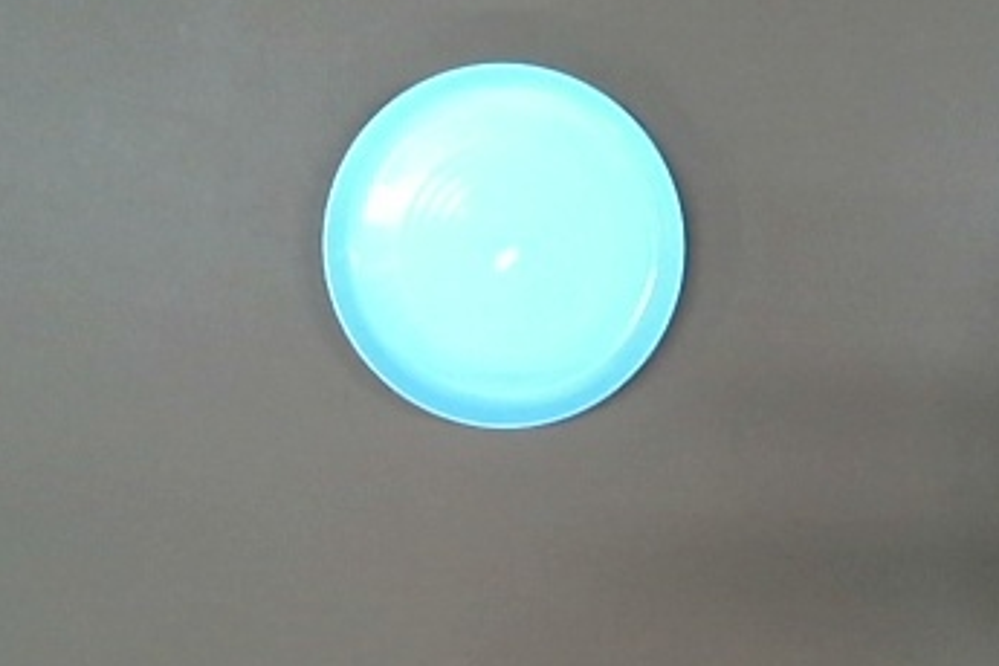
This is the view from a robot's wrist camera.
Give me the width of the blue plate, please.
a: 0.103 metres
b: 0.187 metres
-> b: 0.187 metres
